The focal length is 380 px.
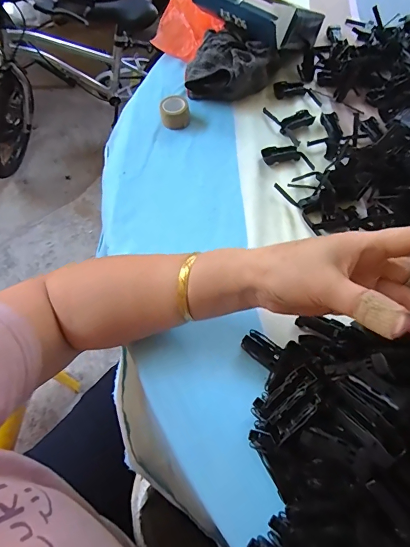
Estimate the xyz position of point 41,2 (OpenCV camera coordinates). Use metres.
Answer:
(-0.444, -0.739, 1.003)

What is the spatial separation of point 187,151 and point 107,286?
0.233 meters

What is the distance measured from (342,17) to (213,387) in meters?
0.658

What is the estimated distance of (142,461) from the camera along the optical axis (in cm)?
40.4

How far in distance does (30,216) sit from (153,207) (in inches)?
49.03

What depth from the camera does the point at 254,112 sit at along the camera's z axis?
0.498m

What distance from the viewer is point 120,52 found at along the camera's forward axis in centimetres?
140.5

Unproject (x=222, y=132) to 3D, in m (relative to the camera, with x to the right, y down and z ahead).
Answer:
(0.023, -0.190, 0.497)

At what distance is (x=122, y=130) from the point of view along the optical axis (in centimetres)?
51.6

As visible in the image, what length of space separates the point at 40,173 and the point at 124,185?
1.404 meters

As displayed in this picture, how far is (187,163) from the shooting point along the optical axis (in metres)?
0.464

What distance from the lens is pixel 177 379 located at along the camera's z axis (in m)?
0.355

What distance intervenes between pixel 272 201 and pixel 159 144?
0.168 metres

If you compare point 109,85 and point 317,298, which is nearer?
point 317,298

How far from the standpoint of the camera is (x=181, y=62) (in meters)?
0.562

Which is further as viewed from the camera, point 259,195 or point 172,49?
point 172,49

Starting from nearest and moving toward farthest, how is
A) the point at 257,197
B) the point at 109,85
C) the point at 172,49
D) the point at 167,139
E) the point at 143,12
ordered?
1. the point at 257,197
2. the point at 167,139
3. the point at 172,49
4. the point at 143,12
5. the point at 109,85

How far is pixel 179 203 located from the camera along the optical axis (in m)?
0.437

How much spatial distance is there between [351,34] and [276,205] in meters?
0.393

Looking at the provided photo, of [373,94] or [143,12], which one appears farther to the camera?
[143,12]

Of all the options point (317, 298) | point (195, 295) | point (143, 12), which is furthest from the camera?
point (143, 12)

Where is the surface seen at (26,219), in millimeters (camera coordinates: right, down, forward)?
(-694, -215, 1493)

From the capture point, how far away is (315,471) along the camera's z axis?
27.2cm
